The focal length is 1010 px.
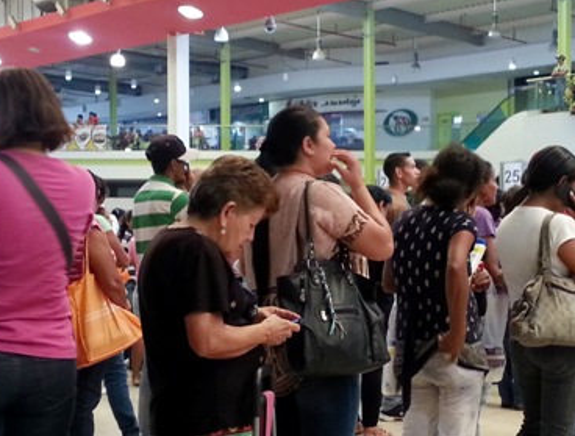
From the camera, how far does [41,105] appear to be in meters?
2.39

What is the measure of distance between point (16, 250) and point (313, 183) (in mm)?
933

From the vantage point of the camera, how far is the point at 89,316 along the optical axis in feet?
13.0

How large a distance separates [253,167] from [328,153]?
1.81 ft

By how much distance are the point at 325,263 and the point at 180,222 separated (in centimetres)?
52

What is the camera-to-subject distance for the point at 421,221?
129 inches

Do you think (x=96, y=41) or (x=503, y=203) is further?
(x=96, y=41)

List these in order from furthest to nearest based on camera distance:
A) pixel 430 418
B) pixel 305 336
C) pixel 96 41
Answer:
pixel 96 41 → pixel 430 418 → pixel 305 336

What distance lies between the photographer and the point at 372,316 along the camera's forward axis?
2873 mm

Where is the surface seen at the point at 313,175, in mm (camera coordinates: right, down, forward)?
(80, -125, 3037)

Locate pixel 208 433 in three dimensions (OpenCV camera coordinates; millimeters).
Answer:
(-182, 505, 2373)

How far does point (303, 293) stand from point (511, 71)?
22.8 meters

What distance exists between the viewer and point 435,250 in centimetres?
319

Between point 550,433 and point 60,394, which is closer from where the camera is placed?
point 60,394

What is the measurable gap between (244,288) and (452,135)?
21406mm

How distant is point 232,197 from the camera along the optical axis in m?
2.43

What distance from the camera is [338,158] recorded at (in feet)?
10.0

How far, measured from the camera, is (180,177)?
15.5ft

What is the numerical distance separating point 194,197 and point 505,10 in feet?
66.6

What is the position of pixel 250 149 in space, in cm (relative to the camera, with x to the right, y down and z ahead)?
(-79, -153, 2296)

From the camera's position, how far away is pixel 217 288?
2329 mm

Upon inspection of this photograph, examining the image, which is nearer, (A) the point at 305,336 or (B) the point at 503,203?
(A) the point at 305,336

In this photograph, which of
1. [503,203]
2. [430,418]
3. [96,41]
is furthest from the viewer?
[96,41]
